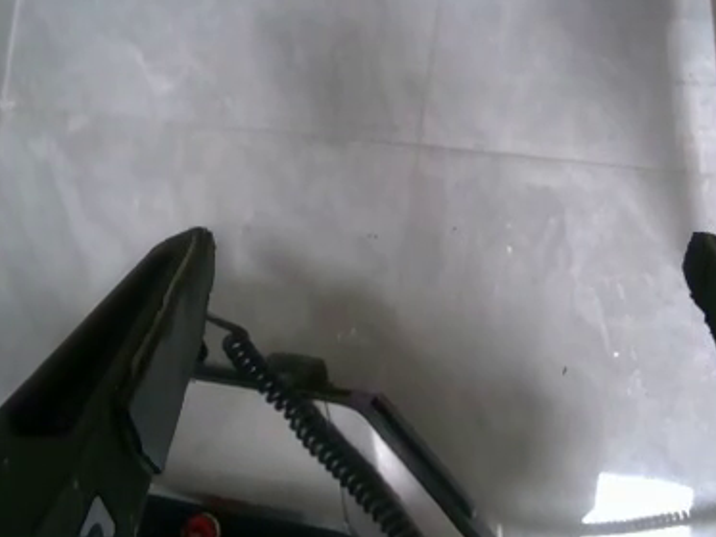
**Question:** please estimate depth for the point at column 630, row 112
Use centimeters. Reply in plain English.
**Answer:** From where the picture was taken, the point at column 630, row 112 is about 65.7 cm away.

**Question:** Tell me the distance from the viewpoint to the point at column 557, row 144. Use centimeters. Reply in plain English.
**Answer:** Looking through the camera, the point at column 557, row 144 is about 67.8 cm away.

**Question:** Depth estimate for the point at column 475, row 275, please. Use centimeters. Reply in plain English.
**Answer:** The estimated depth of the point at column 475, row 275 from the camera is 69.6 cm.

**Question:** Is the point at column 118, row 39 or the point at column 459, row 511 the nearer one? Reply in plain English.
**Answer:** Weighing the point at column 118, row 39 against the point at column 459, row 511 for camera distance, the nearer is the point at column 459, row 511.

**Question:** Please tell me whether the point at column 298, row 436 or the point at column 413, row 23 is farther from the camera. Reply in plain English.
**Answer:** Of the point at column 298, row 436 and the point at column 413, row 23, the camera is farther from the point at column 413, row 23.

